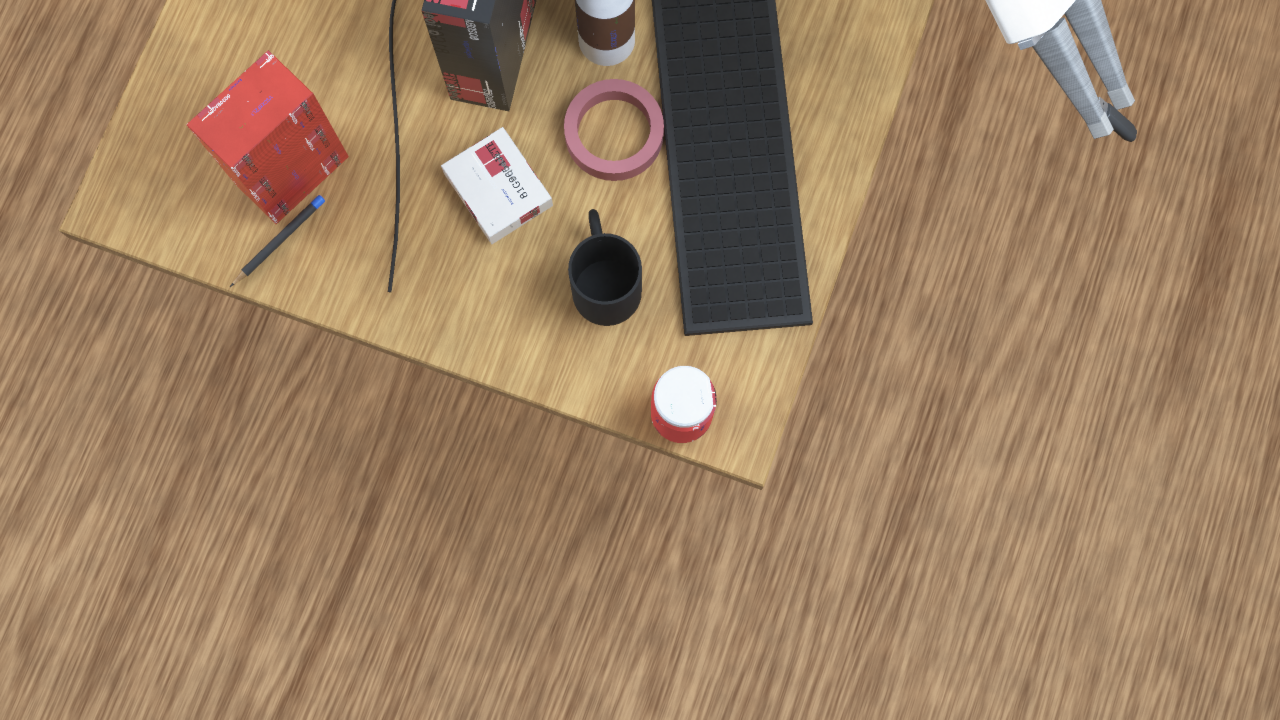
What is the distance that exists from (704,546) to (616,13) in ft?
3.14

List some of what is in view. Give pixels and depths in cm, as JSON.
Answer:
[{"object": "keyboard", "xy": [730, 166], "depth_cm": 151.8}, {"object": "plug", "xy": [1119, 122], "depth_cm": 115.3}]

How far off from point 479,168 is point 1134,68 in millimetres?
1275

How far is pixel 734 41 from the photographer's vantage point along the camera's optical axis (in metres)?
1.55

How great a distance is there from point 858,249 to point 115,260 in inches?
44.75

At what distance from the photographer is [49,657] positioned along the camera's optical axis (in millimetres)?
2134

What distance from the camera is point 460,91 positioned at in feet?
4.99

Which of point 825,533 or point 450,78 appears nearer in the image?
point 450,78

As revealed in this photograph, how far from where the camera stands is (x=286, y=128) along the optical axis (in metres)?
1.38

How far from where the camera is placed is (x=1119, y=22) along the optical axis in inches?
92.13

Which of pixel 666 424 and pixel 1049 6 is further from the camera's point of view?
pixel 666 424

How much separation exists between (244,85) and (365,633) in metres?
1.01

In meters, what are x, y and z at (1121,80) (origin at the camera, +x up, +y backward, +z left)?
(0.219, -1.158, -0.378)

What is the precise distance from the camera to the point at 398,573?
85.01 inches

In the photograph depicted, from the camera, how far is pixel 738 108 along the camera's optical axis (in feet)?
5.02

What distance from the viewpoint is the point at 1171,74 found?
7.618 ft

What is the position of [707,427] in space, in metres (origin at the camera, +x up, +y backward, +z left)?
(-0.066, -1.448, -0.066)

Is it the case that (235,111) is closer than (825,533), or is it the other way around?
(235,111)
